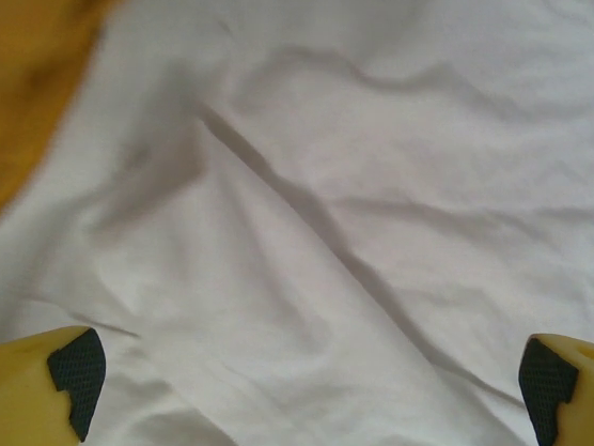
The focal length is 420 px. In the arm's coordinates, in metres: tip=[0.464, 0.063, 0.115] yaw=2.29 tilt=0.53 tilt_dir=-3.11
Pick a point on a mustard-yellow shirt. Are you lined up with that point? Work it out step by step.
Mustard-yellow shirt: pixel (27, 44)
Where the gripper would land: (234, 264)
Gap right in the image ≈ -0.072 m
Gap up in the image ≈ 0.083 m
Image right, in the arm's axes = (cos(yaw), sin(yaw)) = (cos(2.29), sin(2.29)) = (-0.659, 0.752)
Image up, in the arm's axes = (-sin(yaw), cos(yaw)) = (-0.752, -0.659)
Move = gap right · image right + gap up · image up = -0.072 · (-0.659, 0.752) + 0.083 · (-0.752, -0.659) = (-0.015, -0.109) m
Target = tip + move = (0.464, 0.063) + (-0.015, -0.109) = (0.449, -0.046) m
Distance to move = √((-0.015)² + (-0.109)²) = 0.110 m
Lined up (within 0.02 m)? 0.110 ≥ 0.02, so no
